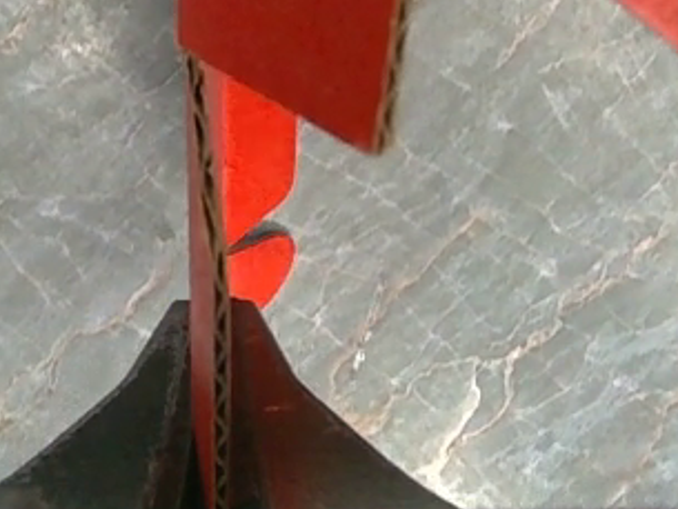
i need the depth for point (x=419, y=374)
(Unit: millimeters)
Close to 260 millimetres.

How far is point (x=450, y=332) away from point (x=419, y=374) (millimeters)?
Close to 15 millimetres.

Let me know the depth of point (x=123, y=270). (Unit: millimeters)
Approximately 233 millimetres.

